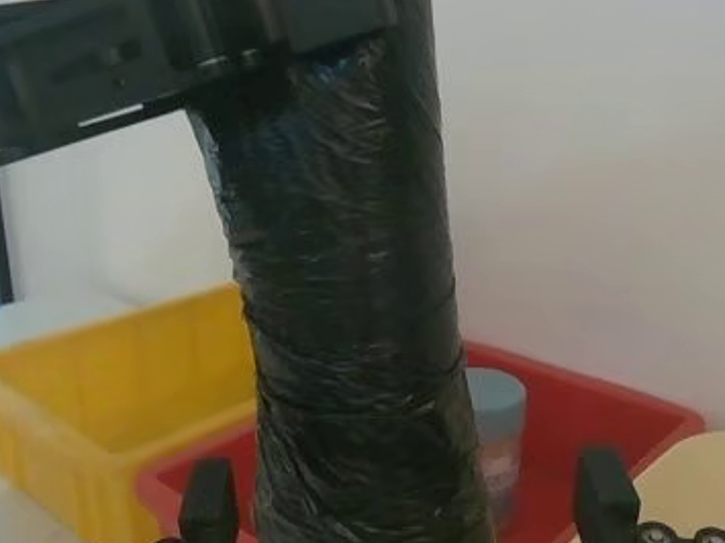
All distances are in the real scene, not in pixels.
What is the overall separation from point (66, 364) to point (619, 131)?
366 millimetres

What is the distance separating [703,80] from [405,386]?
0.978ft

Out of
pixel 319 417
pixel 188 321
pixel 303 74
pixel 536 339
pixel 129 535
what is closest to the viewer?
pixel 303 74

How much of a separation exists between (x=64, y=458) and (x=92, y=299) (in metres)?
0.427

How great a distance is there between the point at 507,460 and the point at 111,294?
0.519m

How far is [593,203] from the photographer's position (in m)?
0.448

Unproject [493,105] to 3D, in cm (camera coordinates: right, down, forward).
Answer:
(7.7, -9.7, 47.7)

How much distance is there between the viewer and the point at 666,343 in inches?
17.16

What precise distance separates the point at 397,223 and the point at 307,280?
0.021 m

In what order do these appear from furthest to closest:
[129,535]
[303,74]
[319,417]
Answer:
[129,535]
[319,417]
[303,74]

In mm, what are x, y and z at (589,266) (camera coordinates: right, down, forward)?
(129, -2, 458)

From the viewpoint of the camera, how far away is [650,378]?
44.5 cm

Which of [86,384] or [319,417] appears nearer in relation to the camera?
[319,417]

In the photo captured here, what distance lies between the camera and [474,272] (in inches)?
20.09

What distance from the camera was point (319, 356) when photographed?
16.4cm

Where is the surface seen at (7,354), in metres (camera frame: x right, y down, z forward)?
(-0.217, 0.051, 0.488)

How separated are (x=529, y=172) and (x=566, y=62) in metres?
0.065

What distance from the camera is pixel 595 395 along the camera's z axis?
1.465 ft

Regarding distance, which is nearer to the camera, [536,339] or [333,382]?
[333,382]

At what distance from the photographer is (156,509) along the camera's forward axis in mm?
339

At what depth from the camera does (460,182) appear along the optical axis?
1.655 ft

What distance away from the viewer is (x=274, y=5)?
141mm
